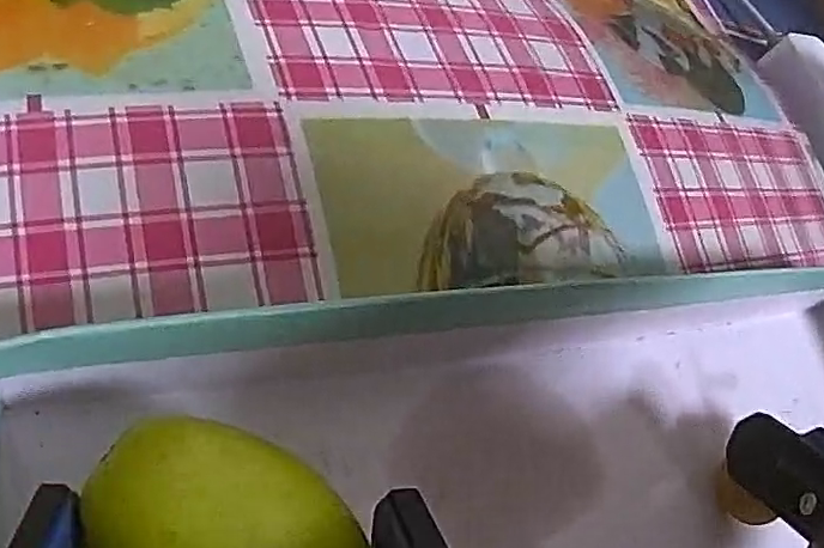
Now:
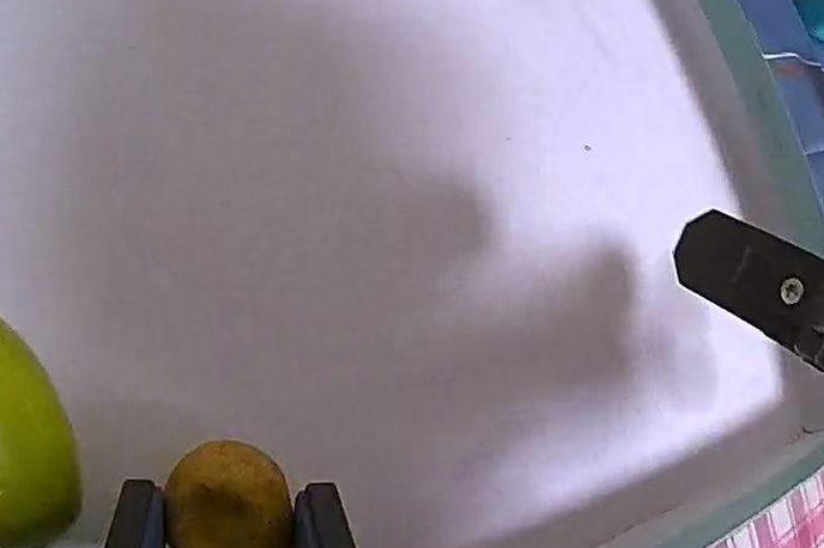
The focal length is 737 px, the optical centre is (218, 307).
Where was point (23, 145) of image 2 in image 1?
out of view
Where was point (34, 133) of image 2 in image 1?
out of view
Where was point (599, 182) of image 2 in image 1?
out of view
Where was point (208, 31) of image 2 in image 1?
out of view
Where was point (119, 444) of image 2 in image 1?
out of view
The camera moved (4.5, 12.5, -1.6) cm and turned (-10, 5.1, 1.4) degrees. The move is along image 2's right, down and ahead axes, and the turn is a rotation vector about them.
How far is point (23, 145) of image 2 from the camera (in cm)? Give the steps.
Match in image 1: out of view, so can't triangulate
Depth ≈ 14.7 cm
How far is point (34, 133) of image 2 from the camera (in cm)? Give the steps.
Match in image 1: out of view, so can't triangulate
Depth ≈ 14.8 cm
